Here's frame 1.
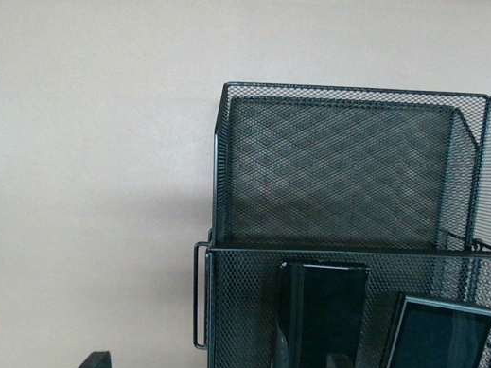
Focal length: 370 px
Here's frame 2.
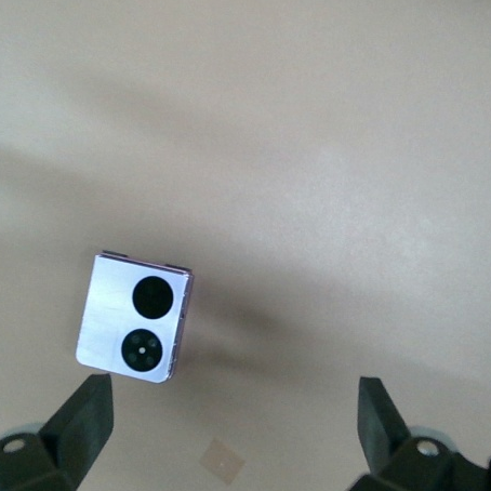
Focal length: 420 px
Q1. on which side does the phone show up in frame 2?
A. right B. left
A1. B. left

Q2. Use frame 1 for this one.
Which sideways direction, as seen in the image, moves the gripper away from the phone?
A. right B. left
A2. B. left

